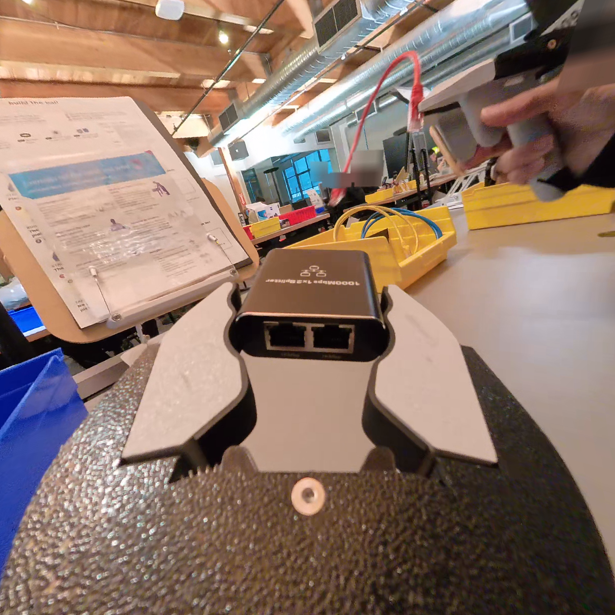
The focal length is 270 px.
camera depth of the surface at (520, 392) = 211 millimeters
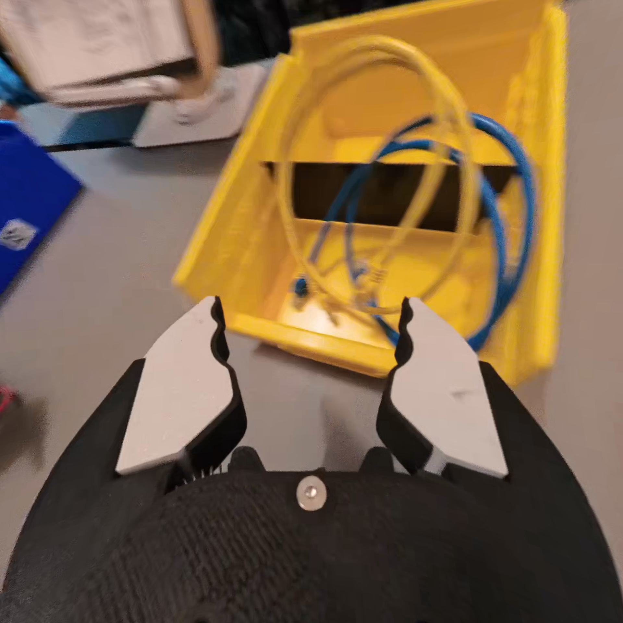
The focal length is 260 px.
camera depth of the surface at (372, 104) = 290 millimeters
